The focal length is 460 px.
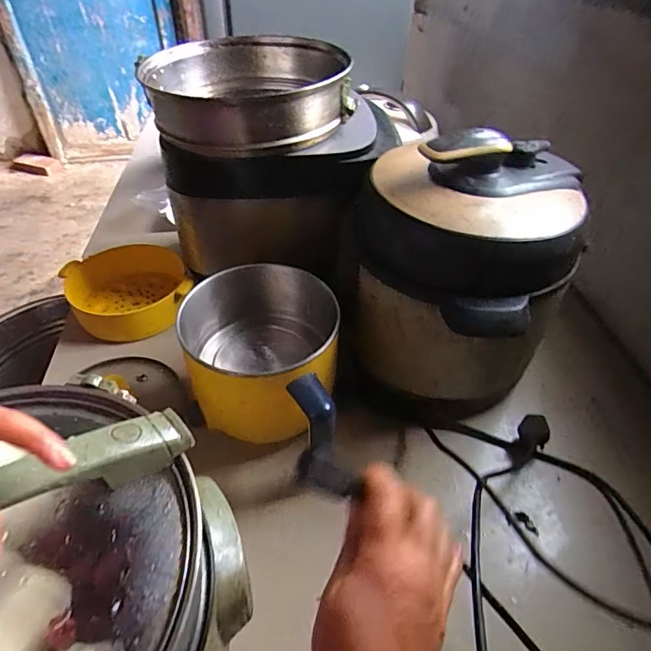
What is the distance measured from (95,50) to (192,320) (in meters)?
2.48

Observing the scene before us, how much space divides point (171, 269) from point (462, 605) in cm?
60.4

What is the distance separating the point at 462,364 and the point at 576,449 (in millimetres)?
203

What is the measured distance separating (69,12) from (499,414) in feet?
8.80

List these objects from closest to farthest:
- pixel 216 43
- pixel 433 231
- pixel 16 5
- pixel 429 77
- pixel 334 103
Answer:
pixel 433 231
pixel 334 103
pixel 216 43
pixel 429 77
pixel 16 5

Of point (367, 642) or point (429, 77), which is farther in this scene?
point (429, 77)

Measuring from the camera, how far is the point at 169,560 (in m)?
0.26

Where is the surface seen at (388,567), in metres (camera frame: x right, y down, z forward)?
(0.033, 0.125, 0.239)

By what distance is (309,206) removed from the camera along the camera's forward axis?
561 millimetres

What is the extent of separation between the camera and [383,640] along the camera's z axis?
22.2 cm

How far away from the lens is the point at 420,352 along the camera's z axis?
49.9 centimetres

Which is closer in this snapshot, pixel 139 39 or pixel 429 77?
pixel 429 77

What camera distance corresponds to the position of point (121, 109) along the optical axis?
249.2 centimetres

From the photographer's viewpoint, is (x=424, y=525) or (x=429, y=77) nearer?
(x=424, y=525)

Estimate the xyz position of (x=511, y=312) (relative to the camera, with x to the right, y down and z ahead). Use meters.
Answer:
(0.172, -0.012, 0.428)

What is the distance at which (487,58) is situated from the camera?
3.520ft

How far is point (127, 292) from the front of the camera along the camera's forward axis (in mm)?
723

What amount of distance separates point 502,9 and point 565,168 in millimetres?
723

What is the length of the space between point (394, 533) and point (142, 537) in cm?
14.2

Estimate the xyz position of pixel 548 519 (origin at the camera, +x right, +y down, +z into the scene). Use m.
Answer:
(0.238, 0.207, 0.494)

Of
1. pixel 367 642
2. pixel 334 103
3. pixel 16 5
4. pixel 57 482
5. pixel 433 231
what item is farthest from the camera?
pixel 16 5

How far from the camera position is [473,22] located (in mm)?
1160

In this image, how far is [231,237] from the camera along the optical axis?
61.2cm
